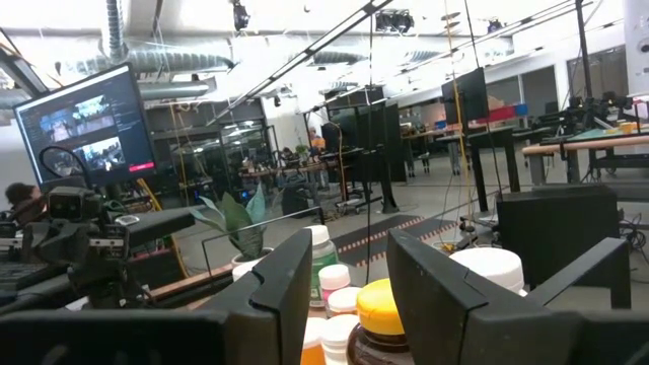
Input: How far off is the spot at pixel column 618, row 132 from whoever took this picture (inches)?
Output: 81.4 inches
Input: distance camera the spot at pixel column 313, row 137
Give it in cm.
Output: 535.5 centimetres
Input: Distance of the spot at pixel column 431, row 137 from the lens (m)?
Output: 5.259 metres
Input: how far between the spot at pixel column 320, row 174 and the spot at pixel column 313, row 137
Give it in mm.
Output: 665 millimetres
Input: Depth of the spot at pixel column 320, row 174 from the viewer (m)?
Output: 5.142 metres
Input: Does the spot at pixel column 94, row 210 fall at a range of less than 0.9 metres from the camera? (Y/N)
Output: Y
